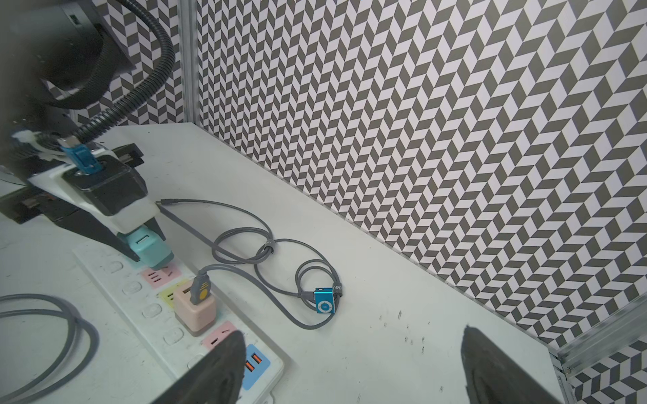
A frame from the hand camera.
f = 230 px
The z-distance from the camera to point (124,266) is 0.321 m.
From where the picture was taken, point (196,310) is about 0.262 m away.
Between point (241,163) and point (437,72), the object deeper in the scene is point (241,163).
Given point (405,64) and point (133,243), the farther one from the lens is point (405,64).
